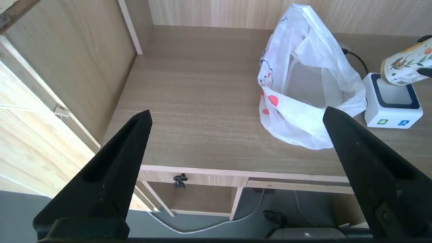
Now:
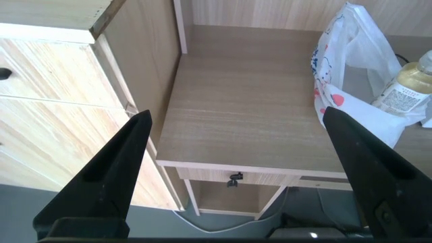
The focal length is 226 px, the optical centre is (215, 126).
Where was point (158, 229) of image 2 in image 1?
[132, 231]
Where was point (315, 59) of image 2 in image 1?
[263, 59]
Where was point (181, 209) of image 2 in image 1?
[155, 210]
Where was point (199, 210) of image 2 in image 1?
[172, 211]
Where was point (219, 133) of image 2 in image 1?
[162, 134]
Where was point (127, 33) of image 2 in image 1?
[46, 35]
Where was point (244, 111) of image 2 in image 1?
[191, 111]
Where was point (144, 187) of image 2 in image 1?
hidden
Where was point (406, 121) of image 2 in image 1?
hidden
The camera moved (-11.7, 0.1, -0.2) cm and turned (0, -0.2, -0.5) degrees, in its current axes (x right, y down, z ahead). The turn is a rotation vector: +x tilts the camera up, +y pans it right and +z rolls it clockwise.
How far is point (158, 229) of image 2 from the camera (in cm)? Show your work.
Match in image 1: (132, 231)
Lens distortion: small
With the camera's turn undone = (132, 231) rotated by (0, 0.2, 0.5) degrees = (132, 230)
Shift in x = 132 - 158 = -26 px
Pixels from centre = 132 - 215 = -83 px
Depth = (focal length * move right - pixels from centre * move ahead) / shift = (226 * (-11.7) - (-83) * (-0.2)) / (-26) = (-2644.2 - 16.6) / (-26) = -2660.8 / (-26) = 102.3 cm
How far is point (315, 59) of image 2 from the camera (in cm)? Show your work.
Match in image 1: (263, 59)
Lens distortion: small
With the camera's turn undone = (263, 59) rotated by (0, 0.2, 0.5) degrees = (264, 59)
Shift in x = 264 - 315 = -51 px
Pixels from centre = 264 - 215 = 49 px
Depth = (focal length * move right - pixels from centre * move ahead) / shift = (226 * (-11.7) - 49 * (-0.2)) / (-51) = (-2644.2 - (-9.8)) / (-51) = -2634.4 / (-51) = 51.7 cm
